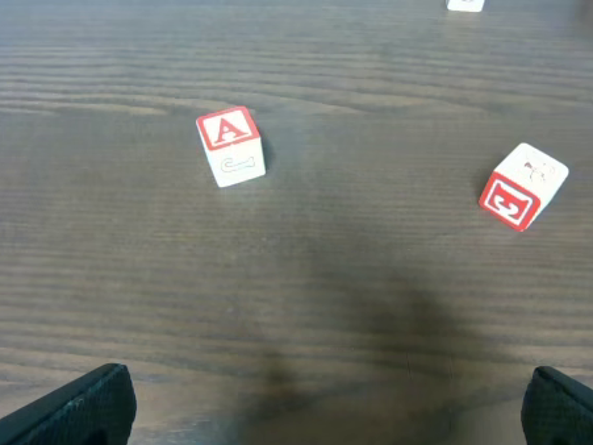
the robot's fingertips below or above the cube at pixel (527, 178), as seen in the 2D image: Below
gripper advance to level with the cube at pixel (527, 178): 141 mm
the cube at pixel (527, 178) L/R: Right
